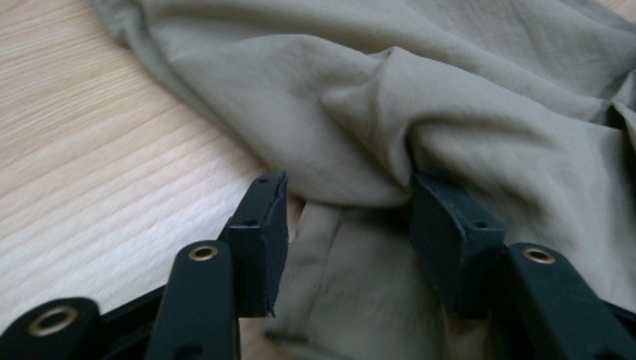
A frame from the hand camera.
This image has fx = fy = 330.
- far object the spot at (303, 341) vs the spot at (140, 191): the spot at (140, 191)
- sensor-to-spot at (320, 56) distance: 5 in
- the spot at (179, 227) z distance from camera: 5 in
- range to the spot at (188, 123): 6 in
